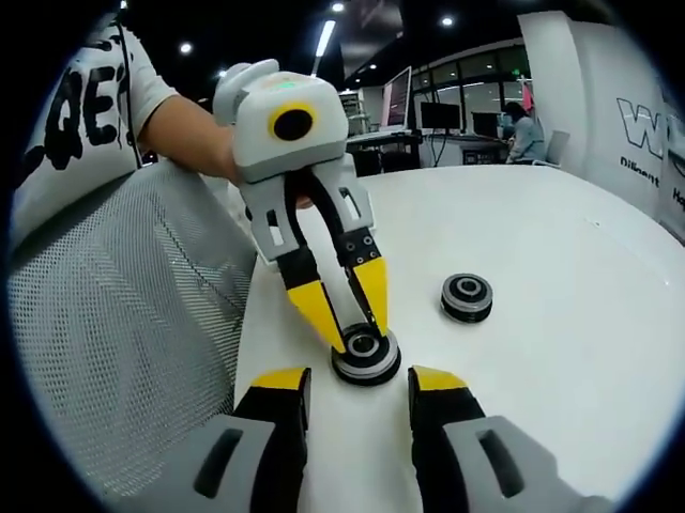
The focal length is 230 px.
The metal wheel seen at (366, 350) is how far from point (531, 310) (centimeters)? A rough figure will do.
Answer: 14
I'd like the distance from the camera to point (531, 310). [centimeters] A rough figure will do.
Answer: 15
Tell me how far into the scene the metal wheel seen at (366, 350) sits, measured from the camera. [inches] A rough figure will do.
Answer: 5
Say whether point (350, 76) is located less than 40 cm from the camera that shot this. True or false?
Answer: false
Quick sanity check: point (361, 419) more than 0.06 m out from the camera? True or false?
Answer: true
